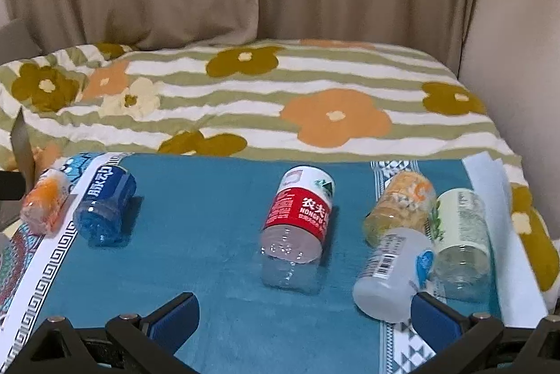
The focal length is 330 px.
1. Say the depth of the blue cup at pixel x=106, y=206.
About 13.2 inches
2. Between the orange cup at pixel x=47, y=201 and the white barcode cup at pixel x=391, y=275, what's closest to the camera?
The white barcode cup
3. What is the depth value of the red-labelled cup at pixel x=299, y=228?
About 12.0 inches
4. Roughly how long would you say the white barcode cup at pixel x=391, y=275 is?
About 3.6 inches
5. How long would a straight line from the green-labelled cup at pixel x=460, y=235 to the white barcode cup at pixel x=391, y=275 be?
About 3.5 inches
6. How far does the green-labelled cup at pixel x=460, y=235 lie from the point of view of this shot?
About 11.7 inches
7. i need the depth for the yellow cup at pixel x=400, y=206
About 12.8 inches
